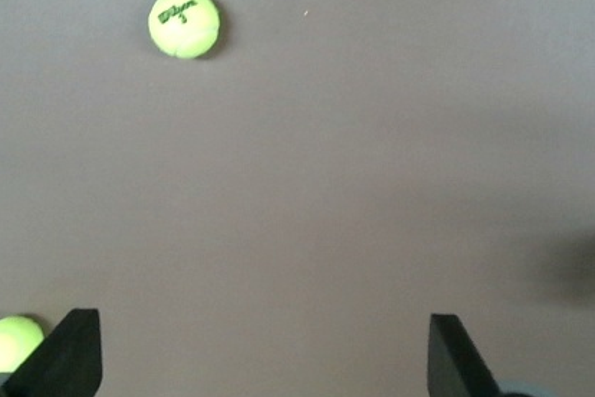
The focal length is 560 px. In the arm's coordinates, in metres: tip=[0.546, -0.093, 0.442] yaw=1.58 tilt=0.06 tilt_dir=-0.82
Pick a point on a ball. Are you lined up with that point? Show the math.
Ball: pixel (183, 16)
Going straight down, the gripper lands at: (310, 138)
Offset right in the picture ≈ -0.116 m
Offset up in the picture ≈ 0.127 m
Picture right, in the arm's axes = (cos(yaw), sin(yaw)) = (cos(1.58), sin(1.58)) = (-0.009, 1.000)
Picture up, in the arm's axes = (-sin(yaw), cos(yaw)) = (-1.000, -0.009)
Move = offset right × picture right + offset up × picture up = -0.116 × (-0.009, 1.000) + 0.127 × (-1.000, -0.009) = (-0.126, -0.117) m
Goal = tip + move = (0.546, -0.093) + (-0.126, -0.117) = (0.420, -0.210) m
Distance to move = √((-0.126)² + (-0.117)²) = 0.172 m
Lined up (within 0.02 m)? 0.172 ≥ 0.02, so no
